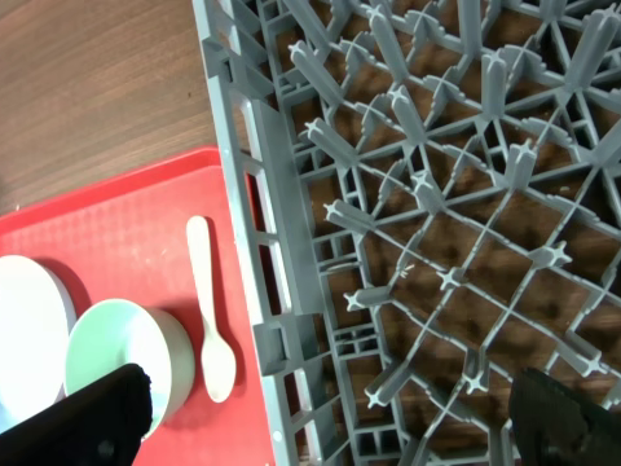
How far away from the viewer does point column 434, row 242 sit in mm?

304 millimeters

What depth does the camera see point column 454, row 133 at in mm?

299 millimeters

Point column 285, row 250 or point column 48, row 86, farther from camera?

point column 48, row 86

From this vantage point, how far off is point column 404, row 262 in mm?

303 millimeters

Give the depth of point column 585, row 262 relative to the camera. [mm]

262 millimeters

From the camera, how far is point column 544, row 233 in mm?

275 millimeters

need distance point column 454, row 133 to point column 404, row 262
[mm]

100 millimeters

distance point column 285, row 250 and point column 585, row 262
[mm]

197 millimeters

